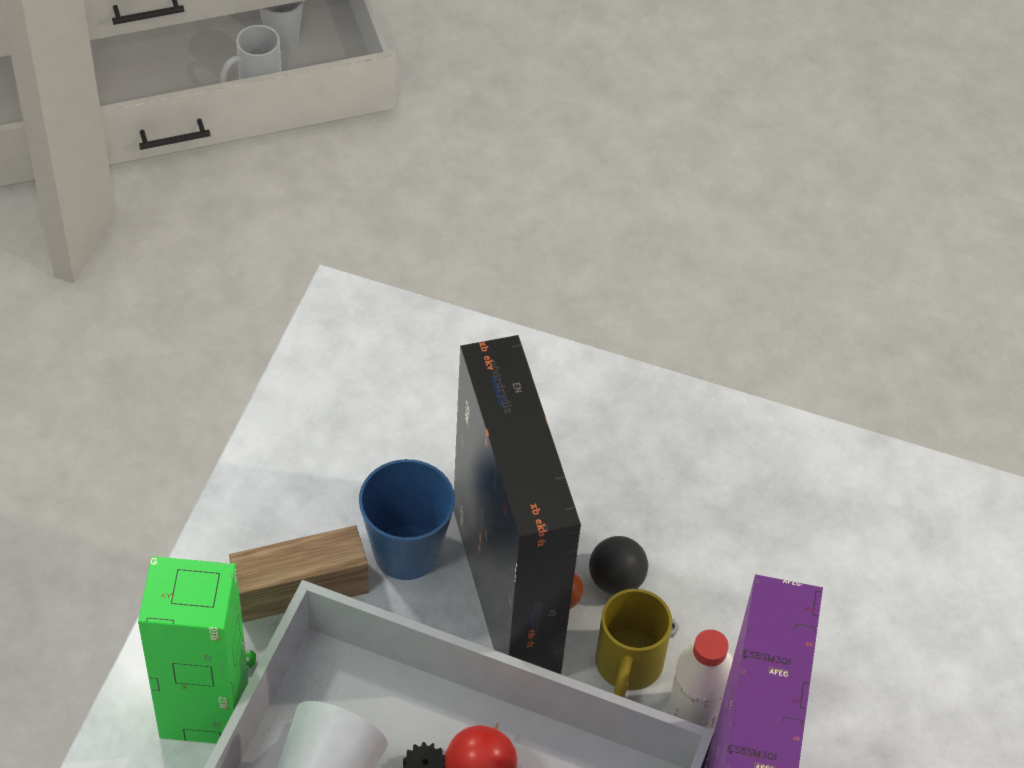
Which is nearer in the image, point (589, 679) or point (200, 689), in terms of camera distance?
point (200, 689)

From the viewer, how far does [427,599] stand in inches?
83.10

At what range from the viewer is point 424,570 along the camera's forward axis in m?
2.114

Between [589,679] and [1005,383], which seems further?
[1005,383]

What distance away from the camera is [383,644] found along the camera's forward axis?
2051mm

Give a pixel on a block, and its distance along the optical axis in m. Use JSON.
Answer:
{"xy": [297, 563], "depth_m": 2.064}

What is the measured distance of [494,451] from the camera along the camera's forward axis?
188.7 cm

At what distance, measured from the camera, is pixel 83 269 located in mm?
3337

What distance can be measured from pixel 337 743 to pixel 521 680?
0.658 ft

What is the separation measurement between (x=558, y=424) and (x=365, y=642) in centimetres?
32.3

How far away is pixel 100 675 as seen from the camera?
2939 mm

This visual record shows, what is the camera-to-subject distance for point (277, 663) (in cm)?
201.0

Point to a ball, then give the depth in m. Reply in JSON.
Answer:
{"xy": [618, 564], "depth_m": 2.081}

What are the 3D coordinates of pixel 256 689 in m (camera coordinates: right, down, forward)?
(-0.228, 0.272, 1.967)

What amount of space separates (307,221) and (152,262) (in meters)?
0.247

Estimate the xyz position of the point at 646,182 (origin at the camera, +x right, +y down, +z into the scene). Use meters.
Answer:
(0.212, -0.318, 3.489)

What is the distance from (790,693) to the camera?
1.709 m

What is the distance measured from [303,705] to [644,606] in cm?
34.3

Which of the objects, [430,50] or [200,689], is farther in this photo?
[430,50]
